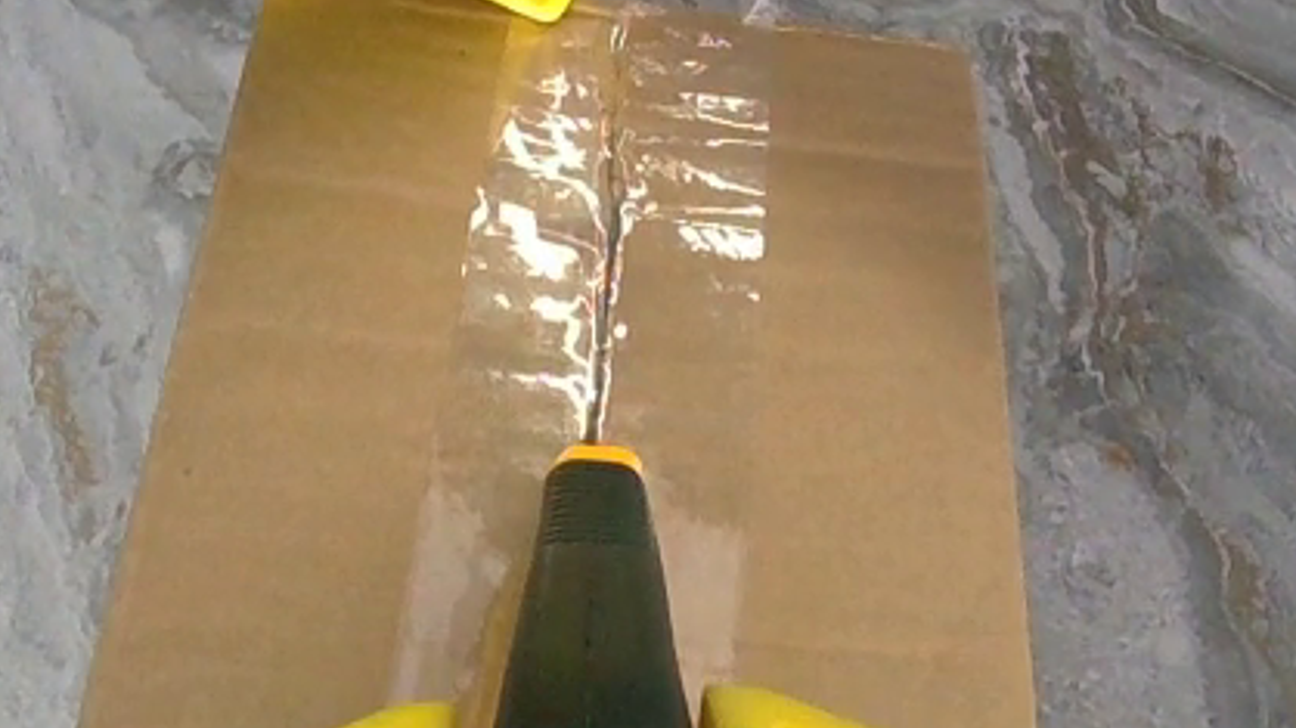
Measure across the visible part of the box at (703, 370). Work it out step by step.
Real size ≈ 13.0 cm
Endpoints: (163, 400), (999, 354)
Size in pixels = √((999 − 163)² + (400 − 354)²) = 837 px
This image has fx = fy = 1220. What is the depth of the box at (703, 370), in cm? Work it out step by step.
Distance from the camera = focal length × real size / size in pixels = 1220 × 13.0 / 837 = 18.9 cm
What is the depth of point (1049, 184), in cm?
41.2
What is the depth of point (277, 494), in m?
0.173
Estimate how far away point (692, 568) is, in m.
0.174
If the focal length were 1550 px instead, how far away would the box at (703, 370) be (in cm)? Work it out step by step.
Distance from the camera = focal length × real size / size in pixels = 1550 × 13.0 / 837 = 24.1 cm
